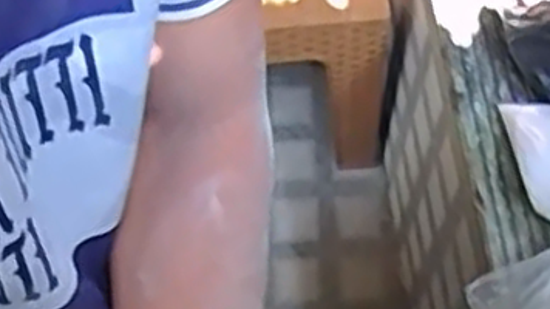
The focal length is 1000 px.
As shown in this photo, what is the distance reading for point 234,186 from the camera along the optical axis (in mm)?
447

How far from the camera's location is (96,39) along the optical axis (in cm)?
37.4

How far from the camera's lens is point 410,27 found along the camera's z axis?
4.167 ft

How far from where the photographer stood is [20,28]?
350mm

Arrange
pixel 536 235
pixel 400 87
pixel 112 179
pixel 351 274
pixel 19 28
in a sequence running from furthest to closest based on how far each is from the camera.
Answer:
1. pixel 351 274
2. pixel 400 87
3. pixel 536 235
4. pixel 112 179
5. pixel 19 28

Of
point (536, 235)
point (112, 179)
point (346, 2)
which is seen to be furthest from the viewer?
point (346, 2)

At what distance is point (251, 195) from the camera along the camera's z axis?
450 millimetres

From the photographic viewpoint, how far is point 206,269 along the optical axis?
1.451ft

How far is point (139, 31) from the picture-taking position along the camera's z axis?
37.7 centimetres

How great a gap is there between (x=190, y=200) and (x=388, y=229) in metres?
1.177

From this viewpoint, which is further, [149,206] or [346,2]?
[346,2]

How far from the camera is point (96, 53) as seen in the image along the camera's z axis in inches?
14.86

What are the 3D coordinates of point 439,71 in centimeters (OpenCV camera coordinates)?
(18.9, -9.5, 114.3)

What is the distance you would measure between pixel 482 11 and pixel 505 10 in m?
0.032

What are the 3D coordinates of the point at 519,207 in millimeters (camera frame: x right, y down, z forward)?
(257, 56, 1044)

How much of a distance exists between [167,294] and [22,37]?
0.466 ft

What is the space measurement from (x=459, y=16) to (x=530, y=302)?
1.124 feet

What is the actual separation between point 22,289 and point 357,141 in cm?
118.0

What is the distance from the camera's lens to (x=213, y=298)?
17.30 inches

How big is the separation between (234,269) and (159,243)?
35 mm

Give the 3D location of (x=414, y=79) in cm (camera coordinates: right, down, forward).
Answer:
(18.1, -9.7, 128.6)

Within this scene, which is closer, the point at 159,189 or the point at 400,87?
the point at 159,189

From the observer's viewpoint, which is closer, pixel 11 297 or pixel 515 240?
pixel 11 297
